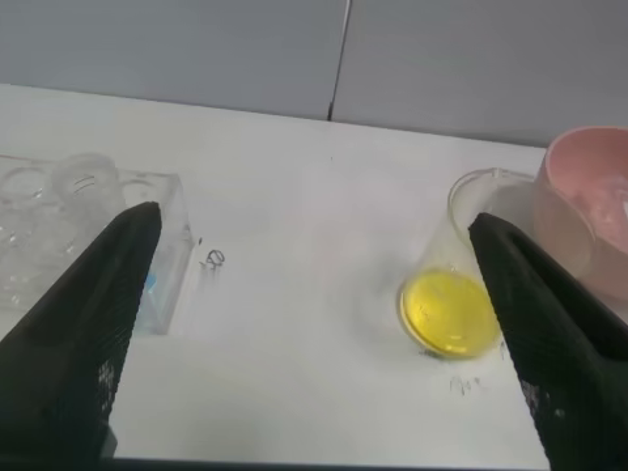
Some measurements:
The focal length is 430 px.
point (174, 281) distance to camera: 303 millimeters
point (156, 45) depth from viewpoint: 394 millimeters
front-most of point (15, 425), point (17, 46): point (15, 425)
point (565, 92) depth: 415 millimeters
